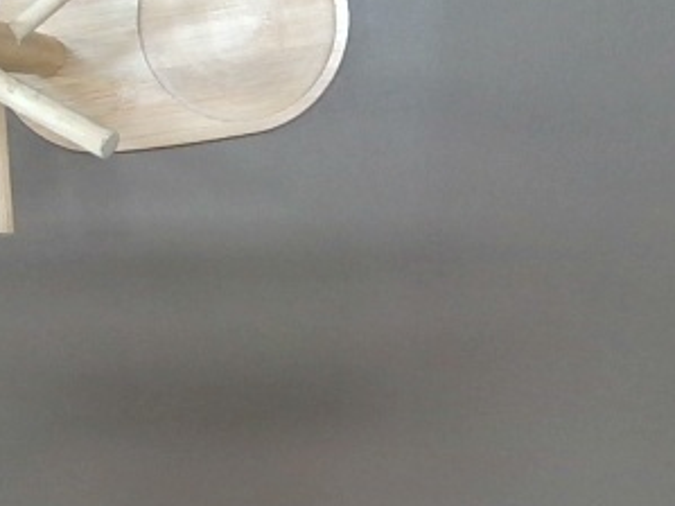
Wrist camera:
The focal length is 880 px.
Q1. Guess how far the point at x=405, y=222 is from the lens. I need it in m.
A1. About 0.564 metres.

Q2. is the camera less than 1.2 metres away from the point at x=217, y=303
A2. Yes.

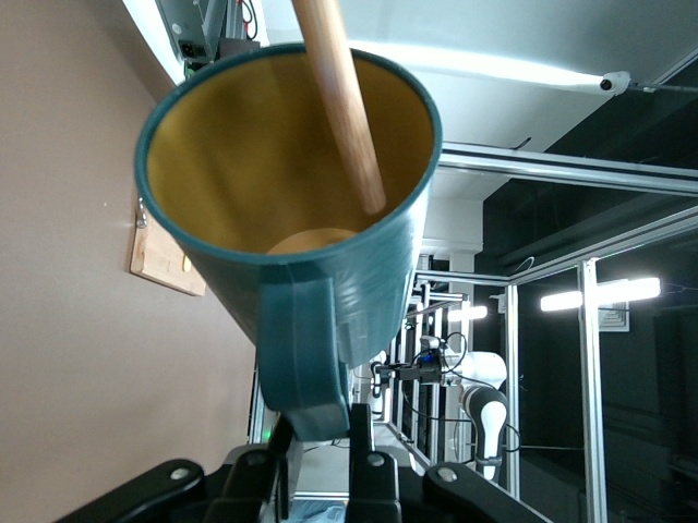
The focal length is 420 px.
Q3. Guess how far the point at x=60, y=470 is from the lens. I need it in m.
A3. About 0.437 metres.

Q4. is the camera less than 0.6 metres away from the point at x=465, y=381
A4. No.

